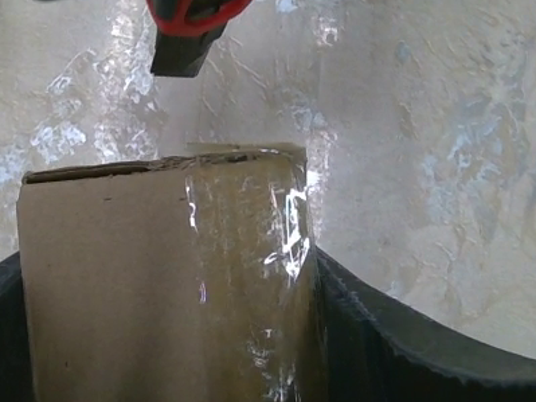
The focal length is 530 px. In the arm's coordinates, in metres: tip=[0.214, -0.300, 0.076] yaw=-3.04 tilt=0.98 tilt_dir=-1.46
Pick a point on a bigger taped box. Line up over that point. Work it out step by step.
Bigger taped box: at (179, 363)
Going straight down, the gripper lands at: (178, 256)
Offset right in the image ~ 0.002 m
Offset up in the image ~ -0.019 m
Image right, in the arm's axes = (cos(yaw), sin(yaw)) = (cos(-3.04), sin(-3.04)) = (-0.995, -0.101)
Image up, in the arm's axes = (-sin(yaw), cos(yaw)) = (0.101, -0.995)
Move = offset right * image right + offset up * image up = 0.002 * (-0.995, -0.101) + (-0.019) * (0.101, -0.995) = (-0.004, 0.019) m
New position = tip + move = (0.214, -0.300) + (-0.004, 0.019) = (0.210, -0.281) m
Distance to move = sqrt((-0.004)**2 + 0.019**2) = 0.019 m
Lined up before moving (within 0.02 m)? 0.019 < 0.02, so yes
